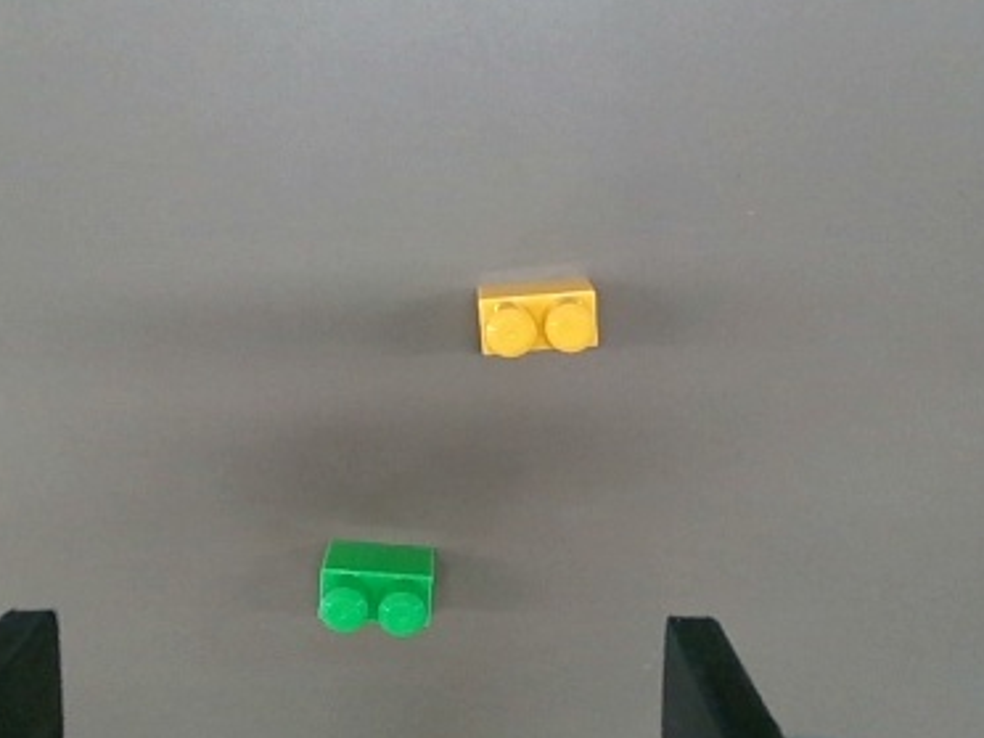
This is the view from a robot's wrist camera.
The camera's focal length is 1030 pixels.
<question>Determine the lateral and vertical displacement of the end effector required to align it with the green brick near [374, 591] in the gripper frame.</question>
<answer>Left 0.9 in; down 6.3 in</answer>
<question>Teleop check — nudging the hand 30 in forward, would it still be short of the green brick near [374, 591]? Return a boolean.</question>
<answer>False</answer>
